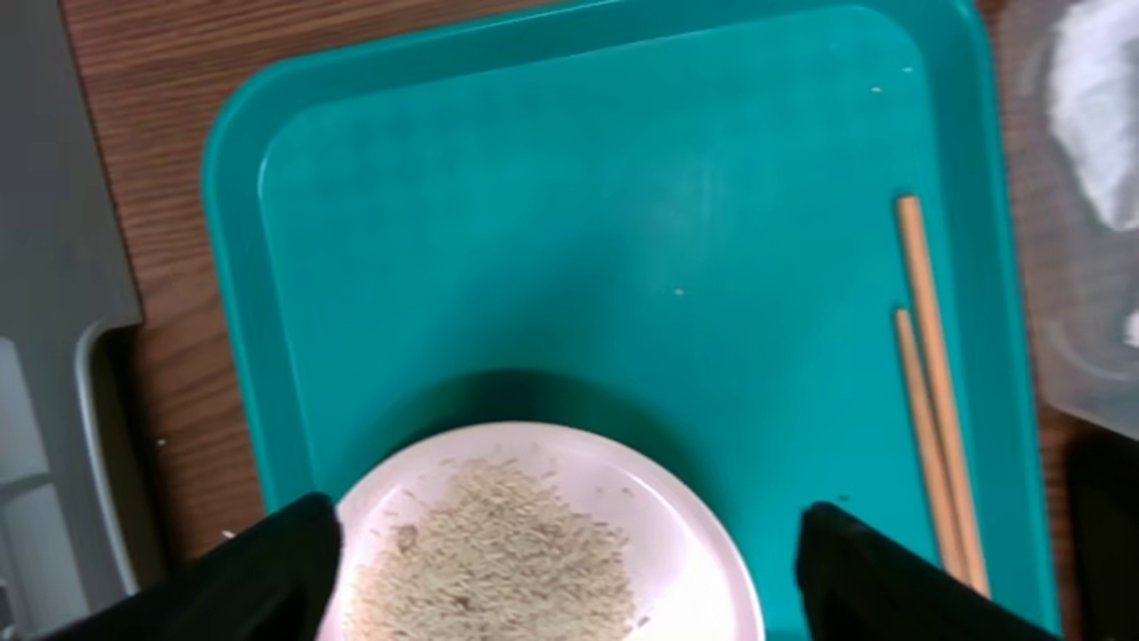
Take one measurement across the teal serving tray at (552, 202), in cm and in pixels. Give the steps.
Real span ≈ 30.3 cm
Opposite edges: (232, 338), (1020, 307)
Span in the image = √((1020 - 232)² + (338 - 307)²) = 789 px
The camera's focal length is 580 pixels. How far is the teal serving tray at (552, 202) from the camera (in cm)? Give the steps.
Depth = focal length × real span / span in the image = 580 × 30.3 / 789 = 22.3 cm
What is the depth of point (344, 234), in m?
0.24
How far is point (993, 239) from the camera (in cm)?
21.3
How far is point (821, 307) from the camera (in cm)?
23.0
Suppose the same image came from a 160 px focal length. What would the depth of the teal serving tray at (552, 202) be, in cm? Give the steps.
Depth = focal length × real span / span in the image = 160 × 30.3 / 789 = 6.1 cm
